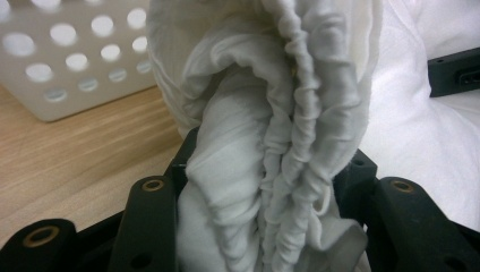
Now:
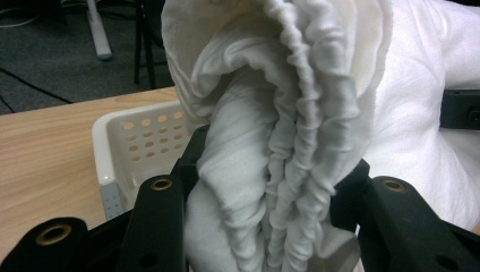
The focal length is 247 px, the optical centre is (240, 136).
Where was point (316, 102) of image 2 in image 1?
moved
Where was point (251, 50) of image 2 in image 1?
moved
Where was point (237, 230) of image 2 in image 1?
moved
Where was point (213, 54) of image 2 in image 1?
moved
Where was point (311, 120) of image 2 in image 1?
moved
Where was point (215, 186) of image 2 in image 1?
moved
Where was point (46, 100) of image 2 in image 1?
out of view
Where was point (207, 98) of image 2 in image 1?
on the gripper
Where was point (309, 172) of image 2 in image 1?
moved
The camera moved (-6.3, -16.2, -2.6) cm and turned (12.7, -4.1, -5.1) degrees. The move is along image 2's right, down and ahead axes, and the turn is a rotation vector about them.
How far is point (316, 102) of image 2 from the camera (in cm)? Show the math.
In image 1: it moved, so can't triangulate
Depth by eye ≈ 6.0 cm
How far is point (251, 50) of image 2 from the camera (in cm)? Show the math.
In image 1: it moved, so can't triangulate
Depth by eye ≈ 6.8 cm
